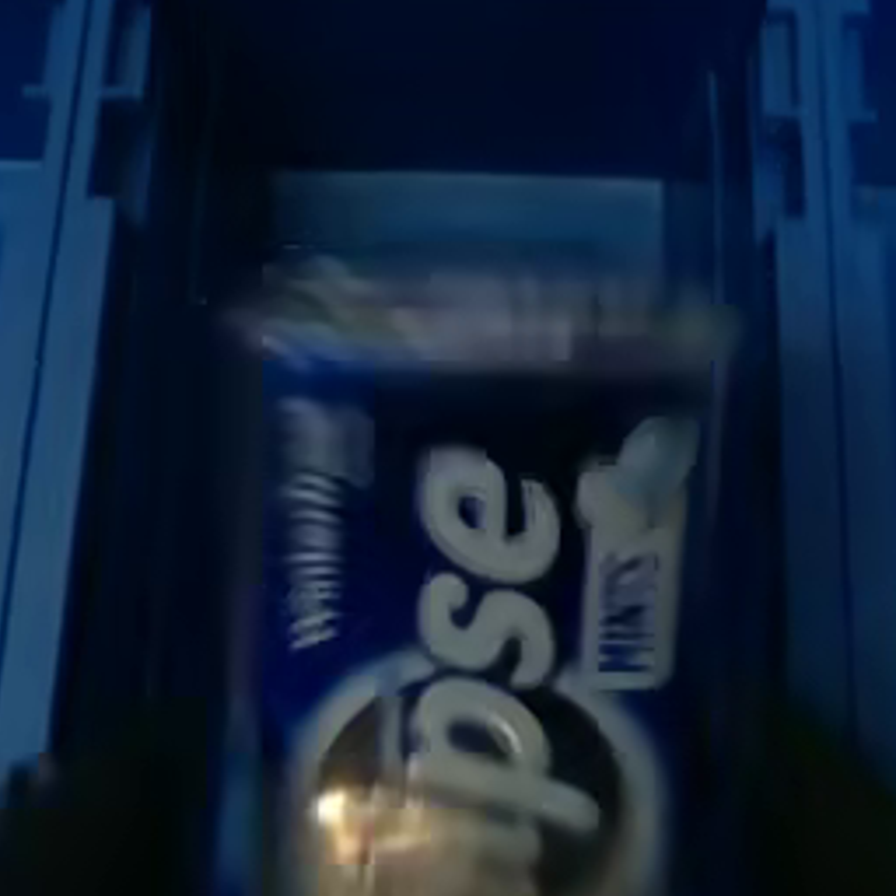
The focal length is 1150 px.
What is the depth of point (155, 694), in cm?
16.2
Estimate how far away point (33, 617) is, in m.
0.14
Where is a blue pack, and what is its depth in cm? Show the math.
Location: (470, 635)
Edges: (255, 606), (682, 615)
Apparent size = √((682 − 255)² + (615 − 606)²) = 427 px
Physical size ≈ 3.0 cm
Distance from the camera = focal length × physical size / apparent size = 1150 × 3.0 / 427 = 8.1 cm
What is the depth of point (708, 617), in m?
0.08
